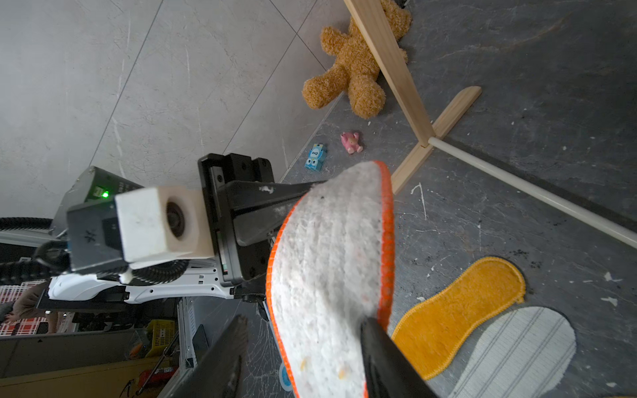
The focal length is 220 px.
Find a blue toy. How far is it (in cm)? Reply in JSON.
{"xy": [315, 161], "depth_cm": 61.8}
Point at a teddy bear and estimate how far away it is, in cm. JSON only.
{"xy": [352, 73], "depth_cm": 53.7}
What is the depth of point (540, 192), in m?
0.302
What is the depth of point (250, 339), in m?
0.610
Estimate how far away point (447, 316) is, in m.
0.332
